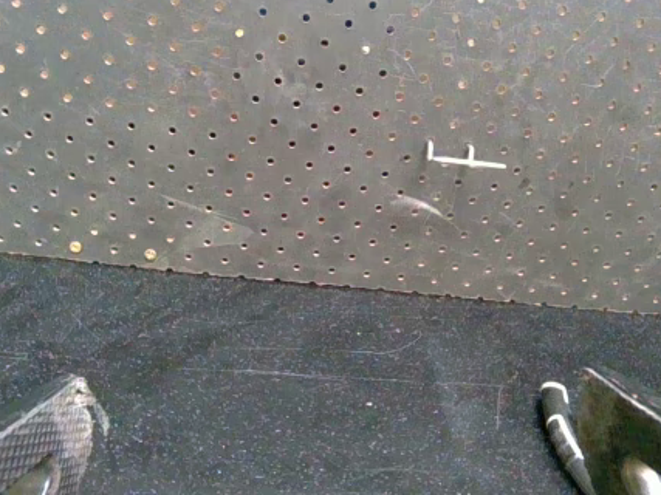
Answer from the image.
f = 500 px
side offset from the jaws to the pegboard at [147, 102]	left 0.126 metres
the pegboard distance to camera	0.319 metres
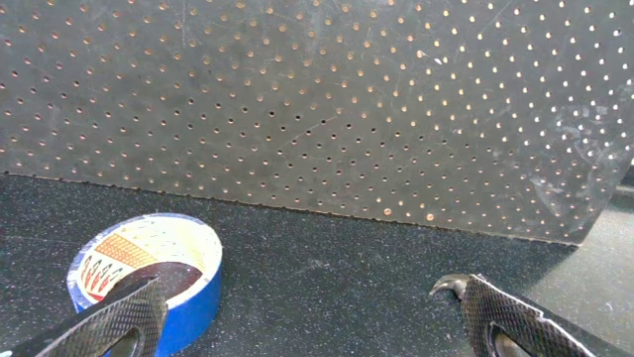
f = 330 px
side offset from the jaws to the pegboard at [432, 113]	right 0.113 metres
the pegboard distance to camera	0.326 metres
